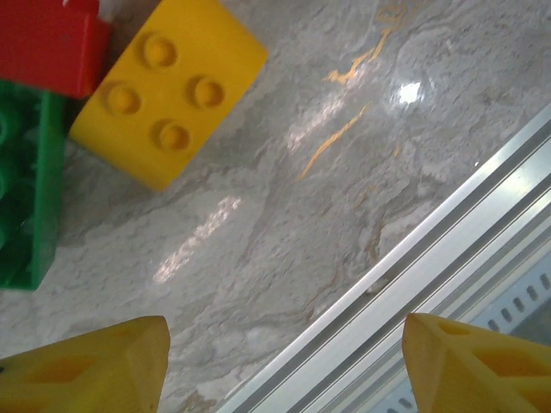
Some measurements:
Question: If this photo were rotated a quarter turn clockwise, would the yellow brick at column 167, row 91 end up below or above the red brick at column 47, row 43?
Answer: below

Question: Tap the yellow brick at column 167, row 91 on its side farthest from the red brick at column 47, row 43. Does it scoot right or left as the camera sees it?
Answer: left

Question: With y measured upward from the image's bottom edge, which of the green brick at column 27, row 181 or the red brick at column 47, row 43 comes first when sorting by y ascending?
Answer: the green brick

